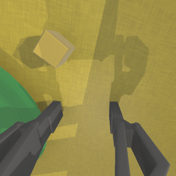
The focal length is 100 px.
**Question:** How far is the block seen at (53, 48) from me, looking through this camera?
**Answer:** 9.7 centimeters

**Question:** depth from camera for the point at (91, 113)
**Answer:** 15.6 centimeters

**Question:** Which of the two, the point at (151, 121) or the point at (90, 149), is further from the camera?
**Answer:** The point at (90, 149)

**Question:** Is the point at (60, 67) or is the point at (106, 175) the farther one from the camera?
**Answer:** The point at (106, 175)

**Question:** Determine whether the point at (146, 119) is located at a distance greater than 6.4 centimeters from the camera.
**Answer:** Yes

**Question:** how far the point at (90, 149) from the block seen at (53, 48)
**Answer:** 17.5 centimeters

